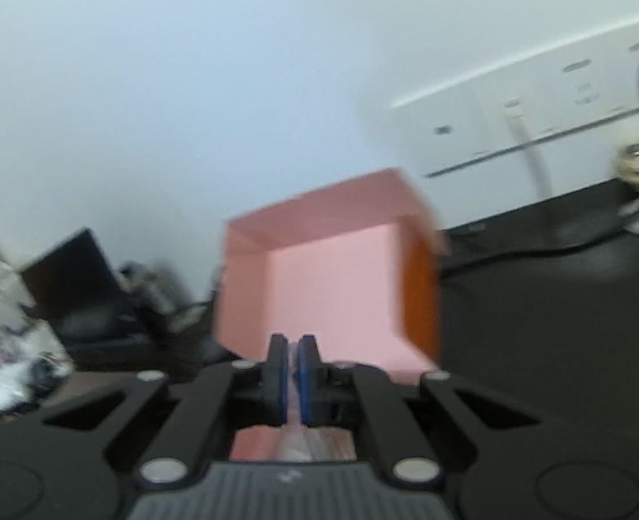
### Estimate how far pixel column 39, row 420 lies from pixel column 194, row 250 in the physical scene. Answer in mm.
approx 649 mm

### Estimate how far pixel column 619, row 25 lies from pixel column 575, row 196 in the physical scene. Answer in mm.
approx 194 mm

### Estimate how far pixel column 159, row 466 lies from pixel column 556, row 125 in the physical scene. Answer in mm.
approx 462 mm

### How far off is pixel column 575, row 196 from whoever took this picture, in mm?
Roughly 407 mm from the viewpoint.

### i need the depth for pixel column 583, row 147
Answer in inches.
15.2 in or so.

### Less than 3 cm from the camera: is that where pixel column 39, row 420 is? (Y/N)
N

